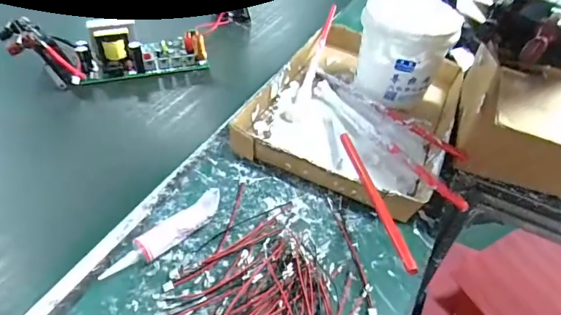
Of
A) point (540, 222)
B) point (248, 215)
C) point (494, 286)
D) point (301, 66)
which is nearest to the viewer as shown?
point (248, 215)

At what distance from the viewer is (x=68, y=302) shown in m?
0.35

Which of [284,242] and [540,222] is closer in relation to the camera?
[284,242]

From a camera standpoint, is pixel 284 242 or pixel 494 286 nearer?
pixel 284 242

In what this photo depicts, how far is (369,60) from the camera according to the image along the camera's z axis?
1.853 feet

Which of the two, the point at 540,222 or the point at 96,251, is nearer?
the point at 96,251

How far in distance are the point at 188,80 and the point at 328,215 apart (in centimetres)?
32.9

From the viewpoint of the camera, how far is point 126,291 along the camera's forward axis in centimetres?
36.4

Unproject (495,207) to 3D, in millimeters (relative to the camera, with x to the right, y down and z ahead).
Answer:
(279, 65, 527)

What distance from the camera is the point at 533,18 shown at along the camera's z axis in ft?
1.25

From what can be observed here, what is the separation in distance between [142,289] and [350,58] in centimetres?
47.4

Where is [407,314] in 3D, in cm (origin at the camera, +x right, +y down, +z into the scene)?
(11.4, 14.2, 36.8)

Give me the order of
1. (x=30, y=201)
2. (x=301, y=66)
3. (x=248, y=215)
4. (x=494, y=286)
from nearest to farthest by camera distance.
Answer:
(x=248, y=215) < (x=301, y=66) < (x=494, y=286) < (x=30, y=201)

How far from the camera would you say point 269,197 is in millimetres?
453

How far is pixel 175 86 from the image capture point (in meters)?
0.63

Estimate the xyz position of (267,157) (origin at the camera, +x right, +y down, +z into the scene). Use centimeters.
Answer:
(-1.5, 0.0, 47.7)

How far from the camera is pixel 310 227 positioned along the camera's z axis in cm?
42.8

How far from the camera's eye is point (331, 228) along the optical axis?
429mm

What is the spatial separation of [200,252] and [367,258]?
16.5 cm

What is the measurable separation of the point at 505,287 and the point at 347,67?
59.6 cm

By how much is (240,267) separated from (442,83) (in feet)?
1.53

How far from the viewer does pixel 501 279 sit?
0.87 meters

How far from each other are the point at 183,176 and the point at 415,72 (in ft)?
1.09
